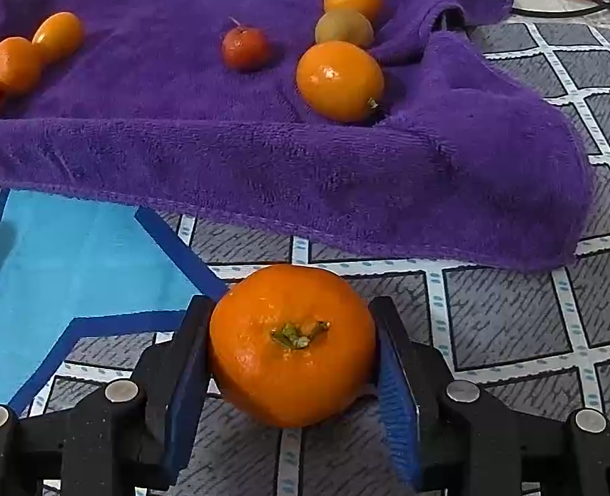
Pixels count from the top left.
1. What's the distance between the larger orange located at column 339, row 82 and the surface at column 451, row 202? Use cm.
6.6 cm or so.
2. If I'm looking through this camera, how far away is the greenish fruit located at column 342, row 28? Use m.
It's roughly 0.183 m from the lens.
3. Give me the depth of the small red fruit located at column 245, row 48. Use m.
It's about 0.193 m away.
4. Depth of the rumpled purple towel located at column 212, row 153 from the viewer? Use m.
Roughly 0.134 m from the viewpoint.
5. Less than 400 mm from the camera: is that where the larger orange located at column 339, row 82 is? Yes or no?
yes
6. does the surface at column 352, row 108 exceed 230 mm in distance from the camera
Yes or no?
no
